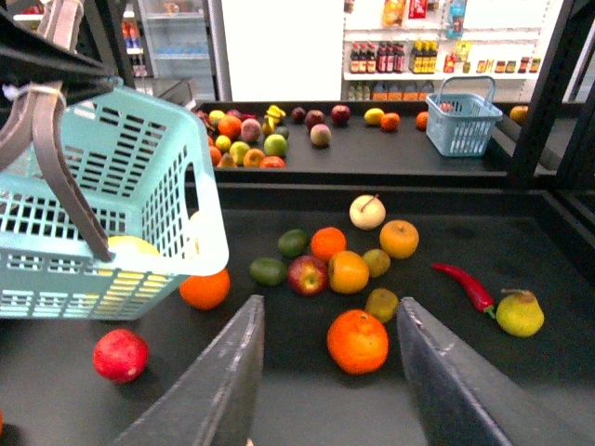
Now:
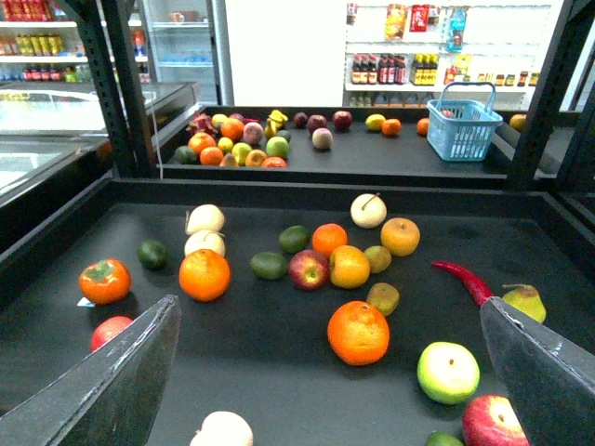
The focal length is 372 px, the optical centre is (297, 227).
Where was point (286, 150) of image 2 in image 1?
[284, 148]
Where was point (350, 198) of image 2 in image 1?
[348, 199]
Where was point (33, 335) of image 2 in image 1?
[35, 347]
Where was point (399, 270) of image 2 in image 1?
[398, 274]
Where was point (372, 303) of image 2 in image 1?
[370, 310]
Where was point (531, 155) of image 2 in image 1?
[530, 154]
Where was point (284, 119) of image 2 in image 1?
[282, 114]
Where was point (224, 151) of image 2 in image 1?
[222, 151]
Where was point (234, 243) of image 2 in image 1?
[233, 248]
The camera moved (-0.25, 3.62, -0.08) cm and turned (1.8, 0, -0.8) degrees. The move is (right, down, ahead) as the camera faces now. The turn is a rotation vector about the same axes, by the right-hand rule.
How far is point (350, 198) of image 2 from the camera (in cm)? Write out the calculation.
In image 1: (348, 199)
Lens distortion: small
Without the rotation = (348, 199) rotated by (-1.8, 0, 0.8) degrees = (348, 211)
Disparity in y = 211 - 198 = 13 px
Pixels from centre = 211 - 227 = -16 px
Depth = (focal length * move down - pixels from centre * move ahead) / disparity = (372 * 3.62 - (-16) * (-0.08)) / 13 = (1346.64 - 1.28) / 13 = 1345.36 / 13 = 103.5 cm
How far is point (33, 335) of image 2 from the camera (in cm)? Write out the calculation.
In image 1: (35, 347)
Lens distortion: small
Without the rotation = (35, 347) rotated by (-1.8, 0, 0.8) degrees = (30, 356)
Disparity in y = 356 - 335 = 21 px
Pixels from centre = 356 - 227 = 129 px
Depth = (focal length * move down - pixels from centre * move ahead) / disparity = (372 * 3.62 - 129 * (-0.08)) / 21 = (1346.64 - (-10.32)) / 21 = 1356.96 / 21 = 64.6 cm
